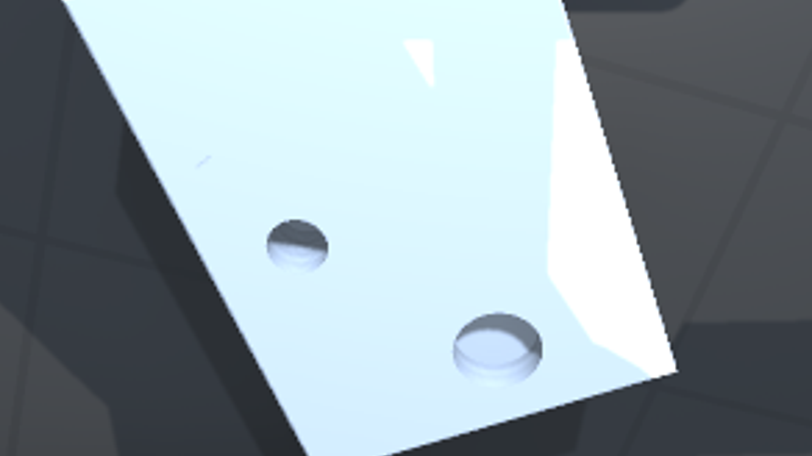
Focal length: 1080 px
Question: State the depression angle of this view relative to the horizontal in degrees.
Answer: approximately 62 degrees

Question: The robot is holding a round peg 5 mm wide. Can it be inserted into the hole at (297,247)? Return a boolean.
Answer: true

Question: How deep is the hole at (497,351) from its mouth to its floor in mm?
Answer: approximately 6 mm

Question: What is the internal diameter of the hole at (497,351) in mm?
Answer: approximately 12 mm

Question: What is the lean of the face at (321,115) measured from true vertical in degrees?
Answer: approximately 90 degrees

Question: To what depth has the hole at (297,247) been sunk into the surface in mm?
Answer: approximately 12 mm

